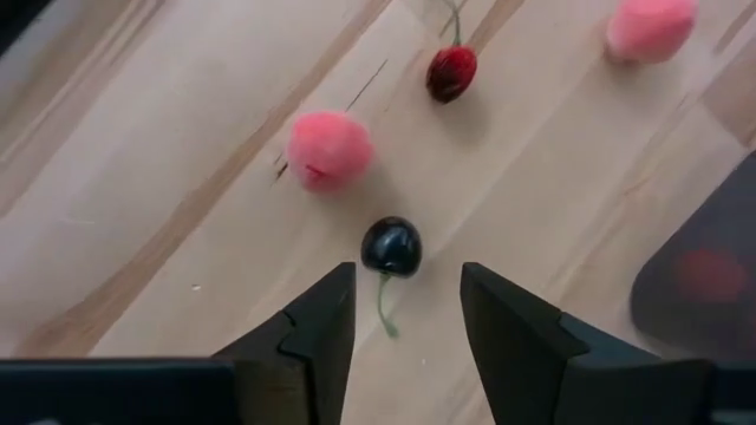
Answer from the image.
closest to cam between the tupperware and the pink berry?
pink berry
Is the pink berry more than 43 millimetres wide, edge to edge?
no
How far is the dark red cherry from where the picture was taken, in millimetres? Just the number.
152
